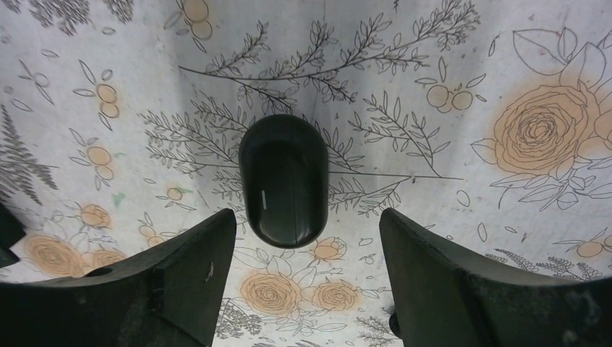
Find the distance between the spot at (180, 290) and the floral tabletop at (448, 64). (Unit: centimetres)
12.6 cm.
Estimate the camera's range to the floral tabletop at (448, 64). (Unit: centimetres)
12.5 cm.
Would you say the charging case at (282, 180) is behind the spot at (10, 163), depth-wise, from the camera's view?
No.
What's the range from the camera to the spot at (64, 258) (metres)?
0.206 m.
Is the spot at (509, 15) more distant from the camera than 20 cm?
No.
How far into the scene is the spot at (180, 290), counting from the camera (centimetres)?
8.8 cm.
